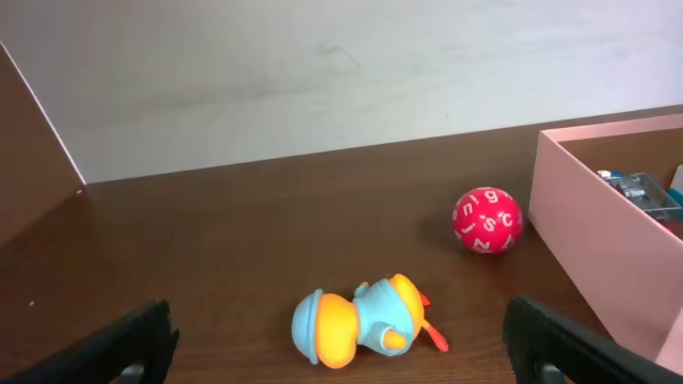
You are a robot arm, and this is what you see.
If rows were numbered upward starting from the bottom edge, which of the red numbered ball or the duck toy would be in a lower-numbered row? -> the duck toy
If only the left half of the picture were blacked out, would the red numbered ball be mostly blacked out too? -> no
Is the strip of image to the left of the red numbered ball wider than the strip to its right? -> yes
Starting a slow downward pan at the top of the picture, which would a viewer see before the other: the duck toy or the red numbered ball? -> the red numbered ball
